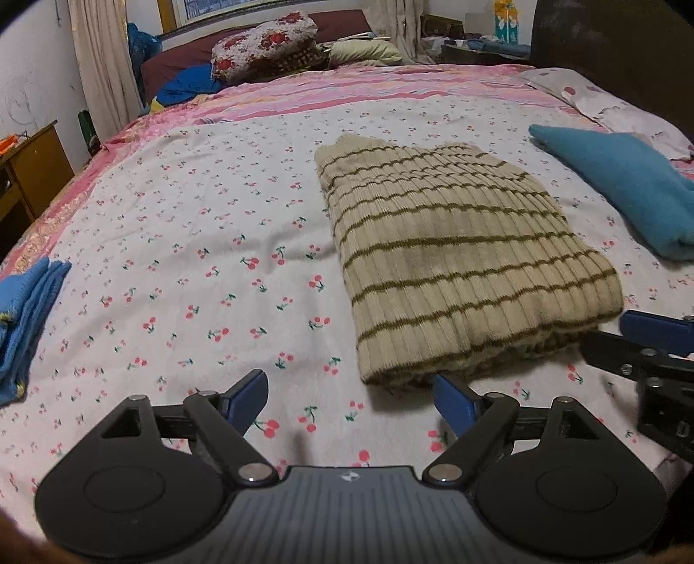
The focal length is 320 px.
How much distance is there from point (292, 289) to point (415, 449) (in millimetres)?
160

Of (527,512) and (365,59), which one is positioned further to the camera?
(365,59)

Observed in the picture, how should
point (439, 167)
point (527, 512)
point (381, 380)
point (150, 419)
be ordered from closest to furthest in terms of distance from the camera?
point (527, 512), point (150, 419), point (381, 380), point (439, 167)

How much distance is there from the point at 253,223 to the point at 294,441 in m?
0.217

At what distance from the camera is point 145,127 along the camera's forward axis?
844mm

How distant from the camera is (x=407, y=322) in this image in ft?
0.590

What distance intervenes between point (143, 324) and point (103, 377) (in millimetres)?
63

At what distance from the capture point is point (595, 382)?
180 mm

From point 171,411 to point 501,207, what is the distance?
0.249 m

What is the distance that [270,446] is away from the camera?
0.593ft

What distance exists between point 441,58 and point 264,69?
3.692 feet

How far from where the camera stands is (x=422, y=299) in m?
0.191

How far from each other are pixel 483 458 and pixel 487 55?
1.844 metres

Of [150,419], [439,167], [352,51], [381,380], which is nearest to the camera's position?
[150,419]

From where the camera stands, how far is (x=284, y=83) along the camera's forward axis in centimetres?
92.7

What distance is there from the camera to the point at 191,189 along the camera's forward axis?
15.66 inches

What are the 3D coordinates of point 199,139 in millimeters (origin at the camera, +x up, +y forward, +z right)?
(326, 547, -306)

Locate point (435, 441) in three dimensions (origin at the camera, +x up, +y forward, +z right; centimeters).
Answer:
(-8.4, 17.6, 5.1)

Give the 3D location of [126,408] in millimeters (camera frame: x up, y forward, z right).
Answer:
(-33, 78, -69)

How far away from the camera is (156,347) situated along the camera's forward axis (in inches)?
9.18

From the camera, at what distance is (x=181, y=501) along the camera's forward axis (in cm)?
4.6

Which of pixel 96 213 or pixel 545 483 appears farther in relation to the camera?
pixel 96 213

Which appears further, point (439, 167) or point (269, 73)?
point (269, 73)
